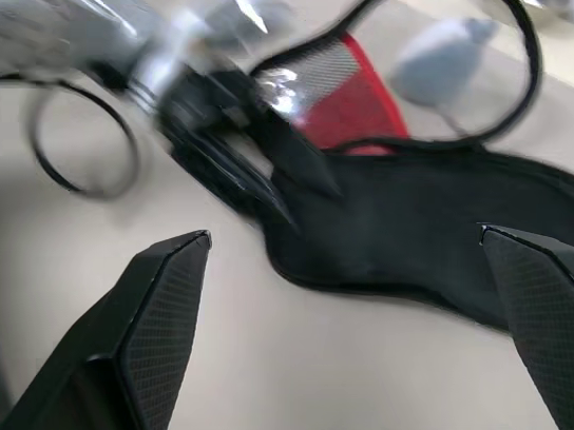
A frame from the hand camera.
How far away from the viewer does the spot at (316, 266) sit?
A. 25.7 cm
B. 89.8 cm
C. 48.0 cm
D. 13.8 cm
A.

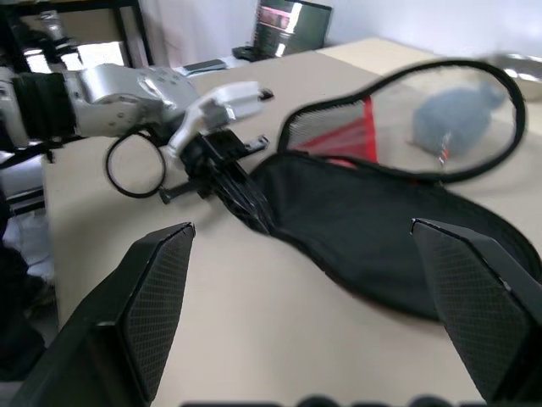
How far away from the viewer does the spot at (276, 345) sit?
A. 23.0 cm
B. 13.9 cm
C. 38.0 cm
A.

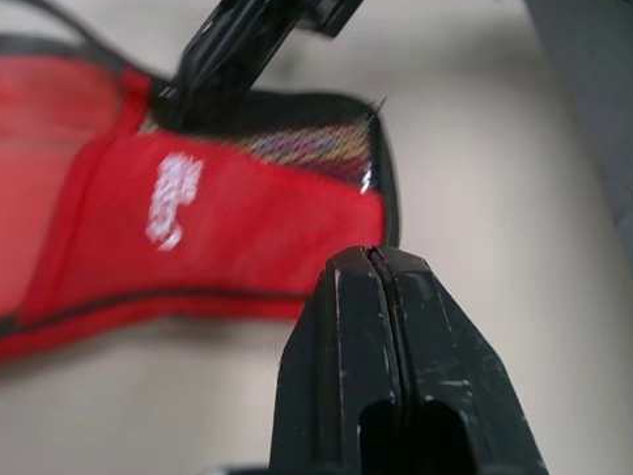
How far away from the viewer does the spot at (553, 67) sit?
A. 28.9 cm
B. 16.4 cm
A.

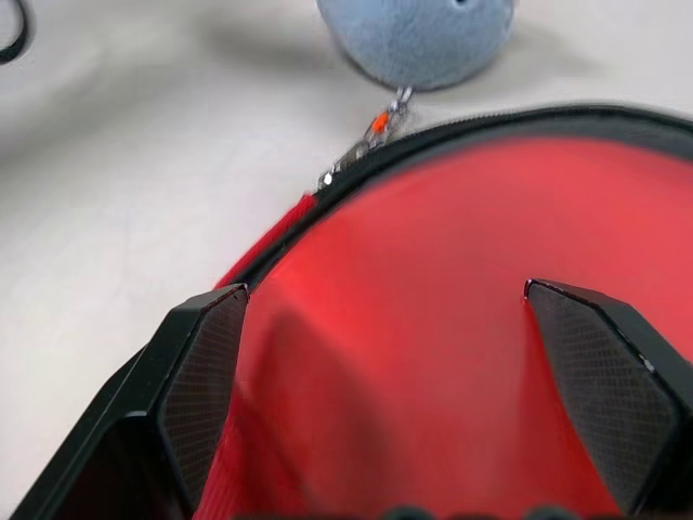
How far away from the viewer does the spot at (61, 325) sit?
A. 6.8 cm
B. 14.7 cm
B.

